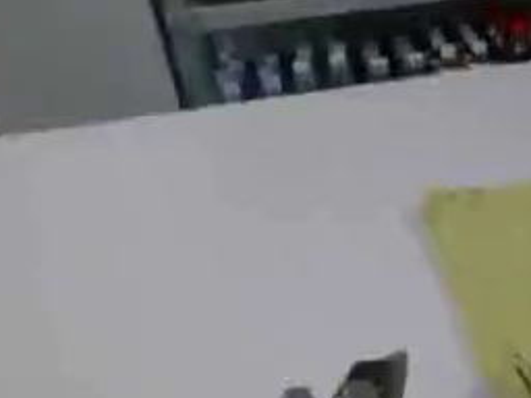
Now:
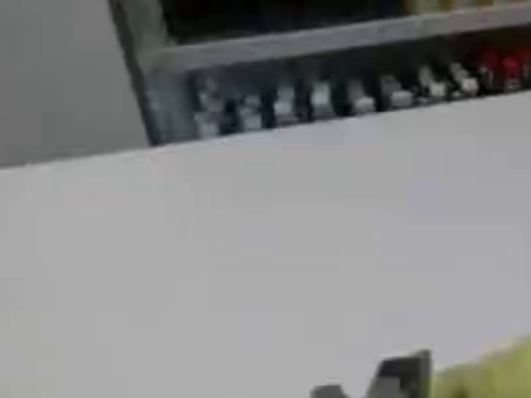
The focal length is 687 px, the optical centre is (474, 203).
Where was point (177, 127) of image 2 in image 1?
[199, 86]
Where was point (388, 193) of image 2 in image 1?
[425, 150]
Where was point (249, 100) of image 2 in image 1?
[269, 59]
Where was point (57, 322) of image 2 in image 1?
[161, 252]
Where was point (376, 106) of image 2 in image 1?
[390, 68]
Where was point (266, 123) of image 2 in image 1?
[284, 82]
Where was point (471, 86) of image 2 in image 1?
[481, 48]
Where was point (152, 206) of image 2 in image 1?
[220, 158]
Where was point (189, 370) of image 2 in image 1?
[279, 288]
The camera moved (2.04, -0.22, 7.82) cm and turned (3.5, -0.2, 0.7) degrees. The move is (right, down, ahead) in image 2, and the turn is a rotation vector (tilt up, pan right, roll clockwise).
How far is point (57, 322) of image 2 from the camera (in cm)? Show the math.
In image 1: (161, 252)
Lens distortion: too large to triangulate
Depth ≈ 35.7 cm
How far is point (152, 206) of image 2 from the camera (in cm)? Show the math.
In image 1: (220, 158)
Lens distortion: small
With the camera's turn undone = (220, 158) rotated by (-3.5, 0.2, -0.7) degrees = (223, 203)
Shift in x = 223 − 152 = 71 px
Pixels from centre = 223 − 474 = -251 px
Depth = (focal length × move right − pixels from centre × move ahead) / shift = (687 × 2.04 − (-251) × 7.82) / 71 = (1401.48 − (-1962.82)) / 71 = 3364.3 / 71 = 47.4 cm
